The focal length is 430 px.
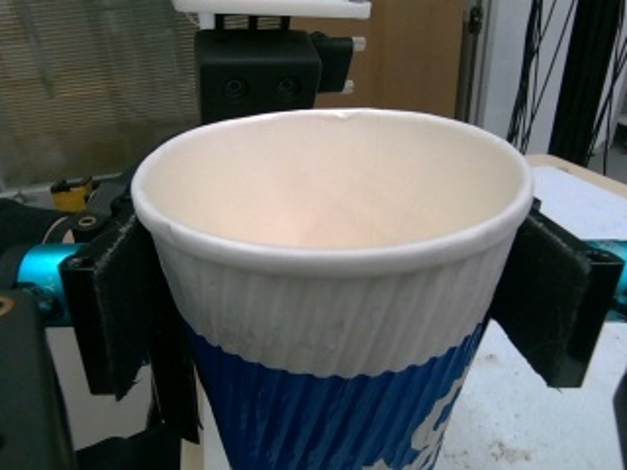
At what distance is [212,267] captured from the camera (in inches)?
2.43

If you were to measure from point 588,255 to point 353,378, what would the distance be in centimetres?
4.4

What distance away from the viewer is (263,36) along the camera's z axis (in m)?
0.143

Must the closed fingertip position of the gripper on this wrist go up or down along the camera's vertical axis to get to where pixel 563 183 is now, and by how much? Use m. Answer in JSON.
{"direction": "up", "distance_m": 0.075}

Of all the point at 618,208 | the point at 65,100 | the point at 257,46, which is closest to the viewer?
the point at 257,46

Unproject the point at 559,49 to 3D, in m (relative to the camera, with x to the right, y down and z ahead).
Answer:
(0.729, -0.551, 1.307)

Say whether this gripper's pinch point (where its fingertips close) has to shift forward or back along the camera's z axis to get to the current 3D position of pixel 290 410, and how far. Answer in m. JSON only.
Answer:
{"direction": "back", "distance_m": 0.039}

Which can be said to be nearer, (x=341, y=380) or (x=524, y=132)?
(x=341, y=380)

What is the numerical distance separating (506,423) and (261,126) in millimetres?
253

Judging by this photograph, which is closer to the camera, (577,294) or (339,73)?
(577,294)

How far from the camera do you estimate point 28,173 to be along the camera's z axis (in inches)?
76.61

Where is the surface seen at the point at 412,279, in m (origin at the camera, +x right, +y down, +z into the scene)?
(0.014, 0.006, 0.061)

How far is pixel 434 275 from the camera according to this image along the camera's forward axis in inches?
2.47

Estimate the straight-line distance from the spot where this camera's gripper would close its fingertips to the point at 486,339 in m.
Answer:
0.266

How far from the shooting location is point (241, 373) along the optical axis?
7.3 cm

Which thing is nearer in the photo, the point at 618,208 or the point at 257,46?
the point at 257,46

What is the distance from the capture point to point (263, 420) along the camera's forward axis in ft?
0.252

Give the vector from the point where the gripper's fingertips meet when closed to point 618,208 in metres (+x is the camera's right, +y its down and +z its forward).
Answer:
(0.348, -0.037, 0.398)

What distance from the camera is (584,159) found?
1417 mm

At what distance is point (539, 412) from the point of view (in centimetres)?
27.6

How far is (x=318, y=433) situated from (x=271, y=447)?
0.44 inches

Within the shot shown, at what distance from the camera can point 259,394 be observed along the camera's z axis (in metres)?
0.074

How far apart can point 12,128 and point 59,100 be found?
0.259 metres

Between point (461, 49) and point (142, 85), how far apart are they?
4.745ft

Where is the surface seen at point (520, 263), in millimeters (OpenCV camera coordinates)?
(42, 6, 89)

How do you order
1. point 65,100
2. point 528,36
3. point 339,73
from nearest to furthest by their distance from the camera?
point 339,73
point 528,36
point 65,100

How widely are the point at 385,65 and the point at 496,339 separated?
1681mm
